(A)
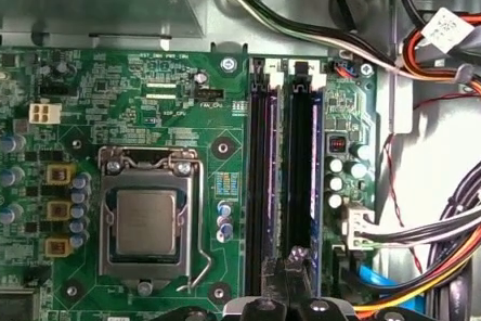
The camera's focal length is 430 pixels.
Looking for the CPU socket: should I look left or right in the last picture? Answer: left
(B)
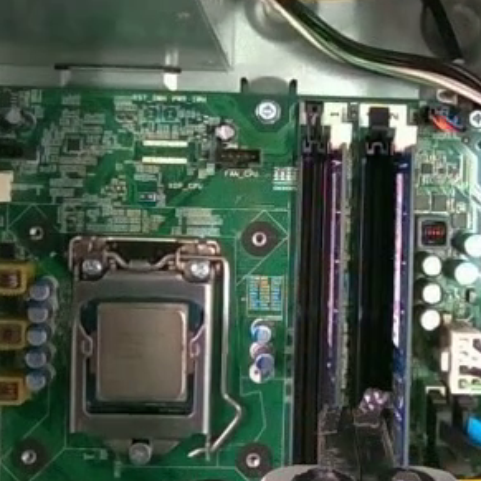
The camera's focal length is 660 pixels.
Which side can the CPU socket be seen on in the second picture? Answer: left
